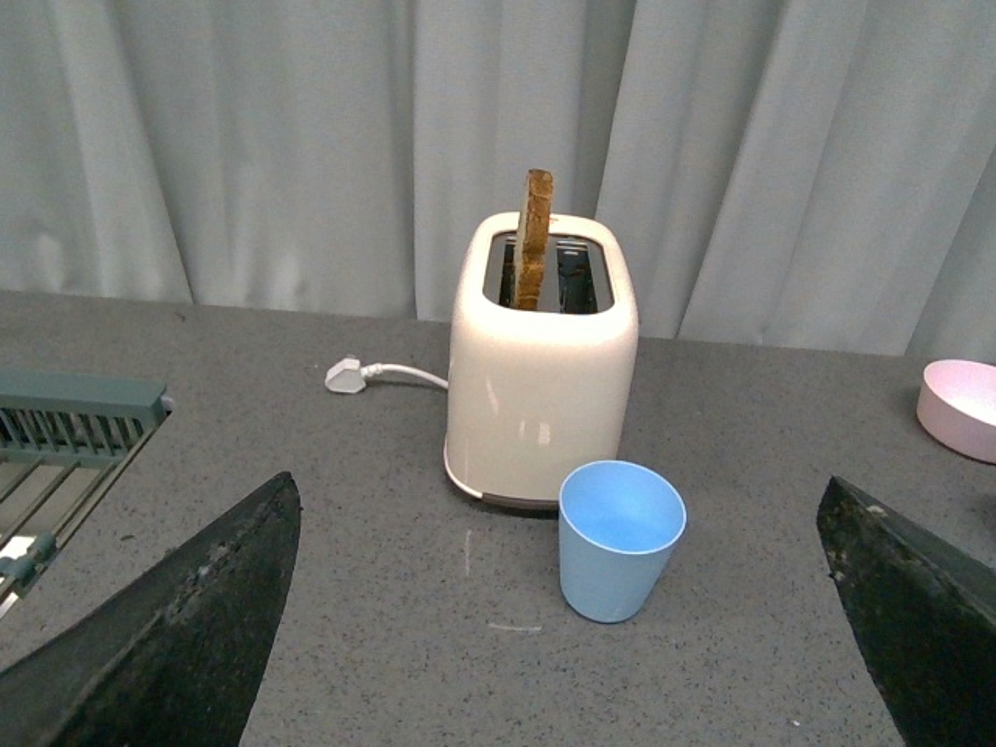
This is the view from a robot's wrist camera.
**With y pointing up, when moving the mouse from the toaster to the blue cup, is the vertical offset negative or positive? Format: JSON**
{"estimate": "negative"}

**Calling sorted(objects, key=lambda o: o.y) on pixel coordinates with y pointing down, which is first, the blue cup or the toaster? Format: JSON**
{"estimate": "the toaster"}

